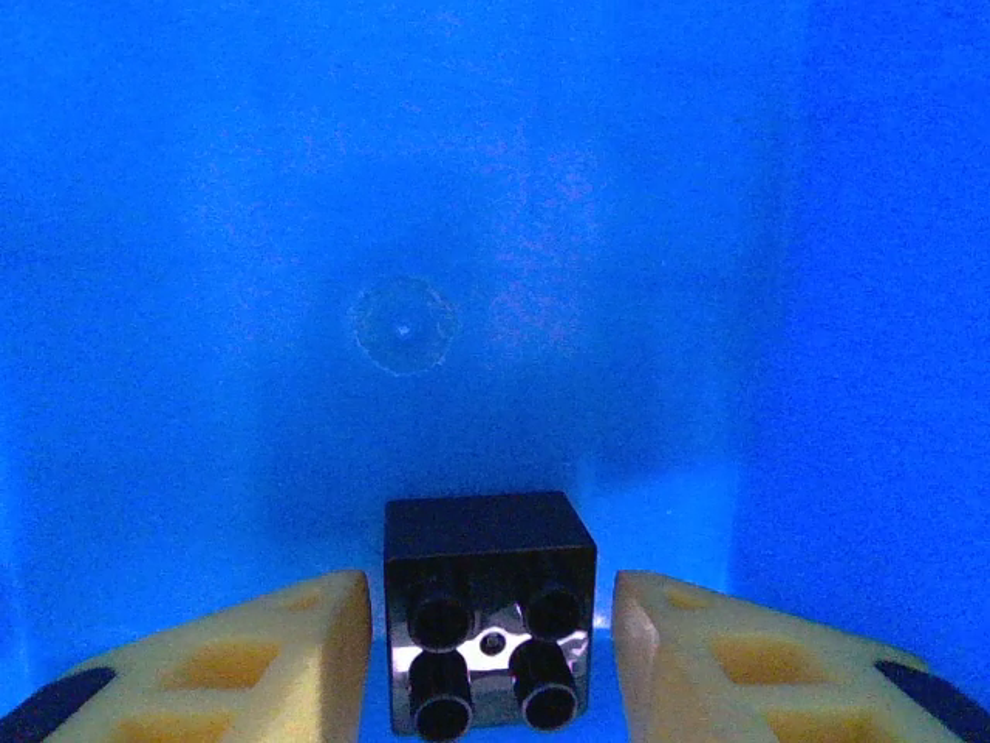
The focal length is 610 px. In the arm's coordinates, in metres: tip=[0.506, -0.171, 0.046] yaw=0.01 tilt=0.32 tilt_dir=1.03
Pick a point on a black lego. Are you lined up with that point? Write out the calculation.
Black lego: pixel (491, 619)
Spot straight below the gripper: (491, 603)
Error right in the image ~ -0.001 m
Error up in the image ~ -0.001 m
Image right, in the arm's axes = (cos(yaw), sin(yaw)) = (cos(0.01), sin(0.01)) = (1.000, 0.010)
Image up, in the arm's axes = (-sin(yaw), cos(yaw)) = (-0.010, 1.000)
Move = error right * image right + error up * image up = -0.001 * (1.000, 0.010) + (-0.001) * (-0.010, 1.000) = (-0.001, -0.001) m
Goal = tip + move = (0.506, -0.171) + (-0.001, -0.001) = (0.505, -0.172) m
Length of the move = sqrt((-0.001)**2 + (-0.001)**2) = 0.001 m
Lined up (within 0.02 m)? 0.001 < 0.02, so yes
